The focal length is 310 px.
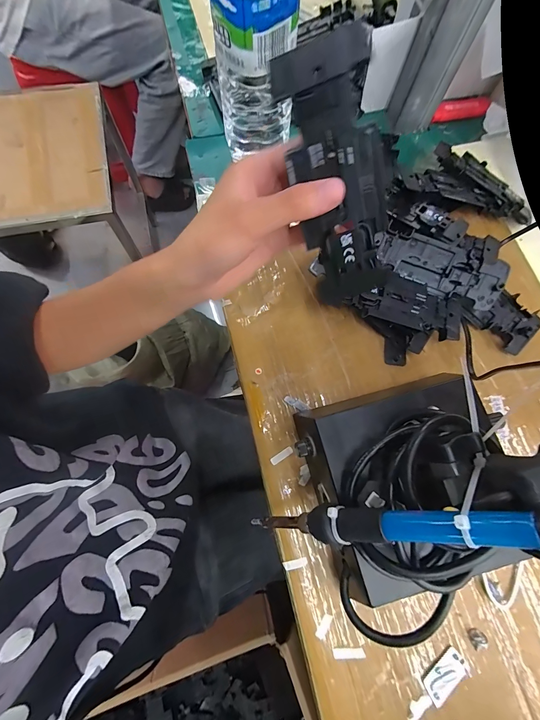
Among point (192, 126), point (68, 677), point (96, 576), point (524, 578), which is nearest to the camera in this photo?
point (68, 677)

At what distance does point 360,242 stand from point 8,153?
2.889 feet

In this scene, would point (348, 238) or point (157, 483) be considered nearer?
point (348, 238)

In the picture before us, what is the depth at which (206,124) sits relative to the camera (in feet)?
1.178

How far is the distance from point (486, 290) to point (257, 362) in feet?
0.704

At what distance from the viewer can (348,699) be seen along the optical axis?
0.730 ft

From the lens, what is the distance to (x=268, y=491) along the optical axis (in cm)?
26.0

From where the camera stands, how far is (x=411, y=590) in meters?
0.196

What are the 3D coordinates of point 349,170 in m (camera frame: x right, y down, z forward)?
(0.042, -0.100, 0.165)

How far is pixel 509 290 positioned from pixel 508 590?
25.8 centimetres

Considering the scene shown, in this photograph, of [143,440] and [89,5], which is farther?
[89,5]

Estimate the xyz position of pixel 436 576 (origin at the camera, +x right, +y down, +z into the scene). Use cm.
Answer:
(9.1, 11.7, 17.0)

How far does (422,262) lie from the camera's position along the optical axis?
294 mm

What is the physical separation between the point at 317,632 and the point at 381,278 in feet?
0.939

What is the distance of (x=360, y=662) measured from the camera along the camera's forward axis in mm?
228

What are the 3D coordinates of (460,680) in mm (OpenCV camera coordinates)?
(135, 228, 222)

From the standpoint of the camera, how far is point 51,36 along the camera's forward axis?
77.6 cm

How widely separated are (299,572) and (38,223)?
0.806m

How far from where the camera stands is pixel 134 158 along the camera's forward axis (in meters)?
1.079

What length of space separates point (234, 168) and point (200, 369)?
83.9 centimetres

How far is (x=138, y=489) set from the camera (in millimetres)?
363

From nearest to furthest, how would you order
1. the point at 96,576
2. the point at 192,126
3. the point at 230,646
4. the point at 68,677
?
the point at 68,677, the point at 96,576, the point at 192,126, the point at 230,646

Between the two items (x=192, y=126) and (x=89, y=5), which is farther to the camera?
(x=89, y=5)
